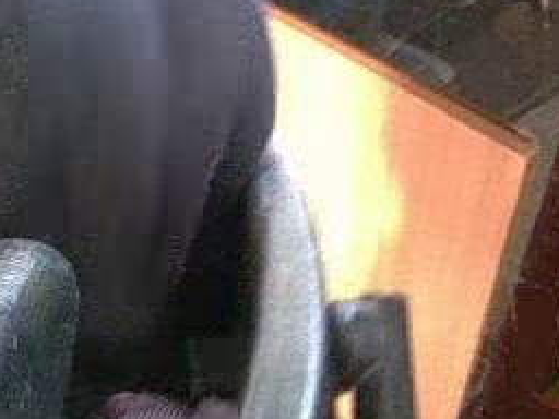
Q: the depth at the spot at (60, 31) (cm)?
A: 13.0 centimetres.
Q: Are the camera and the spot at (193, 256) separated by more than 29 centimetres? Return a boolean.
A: False
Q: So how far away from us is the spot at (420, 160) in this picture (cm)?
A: 56.4 centimetres.
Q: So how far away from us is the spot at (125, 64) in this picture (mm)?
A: 136 millimetres.
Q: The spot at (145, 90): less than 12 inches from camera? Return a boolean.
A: True
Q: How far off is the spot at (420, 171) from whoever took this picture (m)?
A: 0.568 metres.
